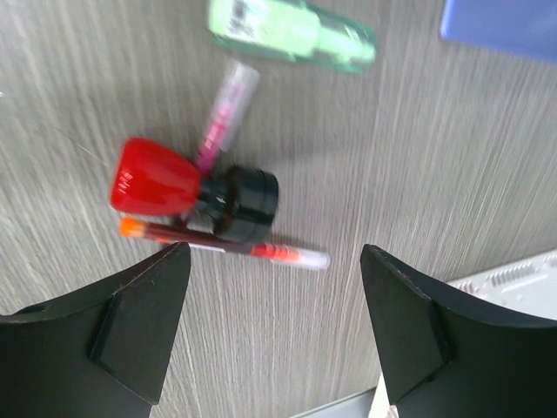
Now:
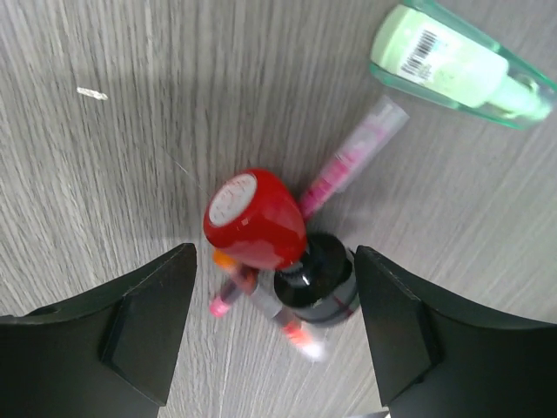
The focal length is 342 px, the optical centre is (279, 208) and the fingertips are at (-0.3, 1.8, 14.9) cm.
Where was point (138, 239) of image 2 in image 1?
[63, 222]
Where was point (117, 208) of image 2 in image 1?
[36, 194]
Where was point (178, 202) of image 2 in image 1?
[89, 180]
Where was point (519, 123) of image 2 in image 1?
[355, 65]
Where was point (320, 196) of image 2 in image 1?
[209, 153]
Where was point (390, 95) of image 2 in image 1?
[240, 59]
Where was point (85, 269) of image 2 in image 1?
[21, 261]
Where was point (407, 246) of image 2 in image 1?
[314, 198]
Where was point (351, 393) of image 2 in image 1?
[326, 370]
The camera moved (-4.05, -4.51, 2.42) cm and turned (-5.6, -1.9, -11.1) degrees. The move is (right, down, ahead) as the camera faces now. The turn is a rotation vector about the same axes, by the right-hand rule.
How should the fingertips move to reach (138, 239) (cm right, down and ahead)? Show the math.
In image 1: (63, 222)
Lens distortion: small
Corrected for the turn = (63, 222) rotated by (5.6, 1.9, 11.1) degrees = (82, 149)
Shift in y = 149 − 239 = -90 px
Pixels from centre = 149 − 208 = -59 px
Depth = (focal length × move down − pixels from centre × move ahead) / shift = (342 × (-4.51) − (-59) × 2.42) / (-90) = (-1542.42 − (-142.78)) / (-90) = -1399.64 / (-90) = 15.6 cm
Right of the camera = (x − centre x) × depth / focal length = (138 − 279) × 15.6 / 342 = -6.4 cm
Down from the camera = (y − centre y) × depth / focal length = (239 − 208) × 15.6 / 342 = 1.4 cm
From the fingertips = (right, down, depth) − fingertips = (-6.4, 1.4, 15.6) − (-0.3, 1.8, 14.9) = (-6.1, -0.4, 0.7) cm
Is that point where the fingertips would close? no
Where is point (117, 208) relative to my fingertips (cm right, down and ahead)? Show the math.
In image 1: (36, 194)
Lens distortion: small
Corrected for the turn = (36, 194) rotated by (5.6, 1.9, 11.1) degrees = (59, 116)
Shift in y = 116 − 208 = -92 px
Pixels from centre = 116 − 208 = -92 px
Depth = (focal length × move down − pixels from centre × move ahead) / shift = (342 × (-4.51) − (-92) × 2.42) / (-92) = (-1542.42 − (-222.64)) / (-92) = -1319.78 / (-92) = 14.3 cm
Right of the camera = (x − centre x) × depth / focal length = (117 − 279) × 14.3 / 342 = -6.8 cm
Down from the camera = (y − centre y) × depth / focal length = (208 − 208) × 14.3 / 342 = 0.0 cm
From the fingertips = (right, down, depth) − fingertips = (-6.8, 0.0, 14.3) − (-0.3, 1.8, 14.9) = (-6.5, -1.8, -0.6) cm
Is that point where the fingertips would close? no
